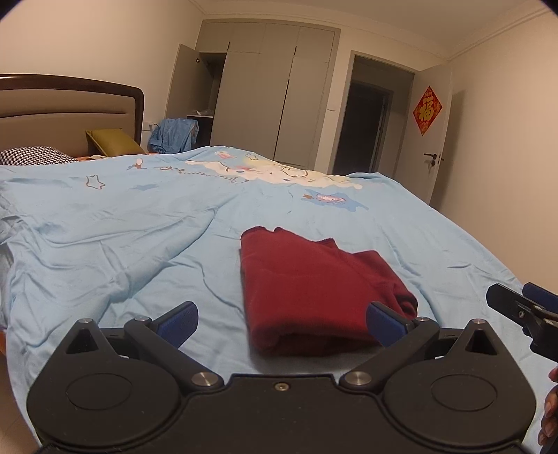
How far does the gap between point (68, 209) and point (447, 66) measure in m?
2.876

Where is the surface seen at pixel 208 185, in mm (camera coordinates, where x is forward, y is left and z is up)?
(842, 252, 184)

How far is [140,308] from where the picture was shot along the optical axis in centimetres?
25.8

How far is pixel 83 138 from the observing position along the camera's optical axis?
124.6cm

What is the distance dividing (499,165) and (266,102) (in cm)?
245.2

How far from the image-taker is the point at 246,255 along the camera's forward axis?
386 millimetres

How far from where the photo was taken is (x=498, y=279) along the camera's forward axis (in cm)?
50.5

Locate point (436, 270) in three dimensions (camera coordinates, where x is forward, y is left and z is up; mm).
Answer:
(522, -349, -69)

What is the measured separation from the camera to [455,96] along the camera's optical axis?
2.086 m

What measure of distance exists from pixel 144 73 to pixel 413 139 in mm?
2843

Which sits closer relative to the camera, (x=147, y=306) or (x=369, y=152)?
(x=147, y=306)

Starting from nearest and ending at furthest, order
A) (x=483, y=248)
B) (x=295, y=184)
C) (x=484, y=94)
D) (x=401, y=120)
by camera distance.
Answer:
(x=483, y=248) < (x=295, y=184) < (x=484, y=94) < (x=401, y=120)

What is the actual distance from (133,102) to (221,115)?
1242mm

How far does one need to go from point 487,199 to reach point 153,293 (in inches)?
91.76

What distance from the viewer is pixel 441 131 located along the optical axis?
1.916 metres

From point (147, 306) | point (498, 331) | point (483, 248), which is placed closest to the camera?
point (147, 306)

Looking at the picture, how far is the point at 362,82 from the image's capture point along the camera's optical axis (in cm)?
332.7

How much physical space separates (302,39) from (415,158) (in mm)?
1857

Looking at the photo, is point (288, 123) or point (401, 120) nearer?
point (288, 123)

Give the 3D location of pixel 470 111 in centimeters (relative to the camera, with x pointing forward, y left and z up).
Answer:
(184.1, -184.4, 127.1)

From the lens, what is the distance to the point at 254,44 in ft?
7.953

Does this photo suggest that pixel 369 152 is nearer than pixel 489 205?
No

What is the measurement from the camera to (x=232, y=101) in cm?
269.6
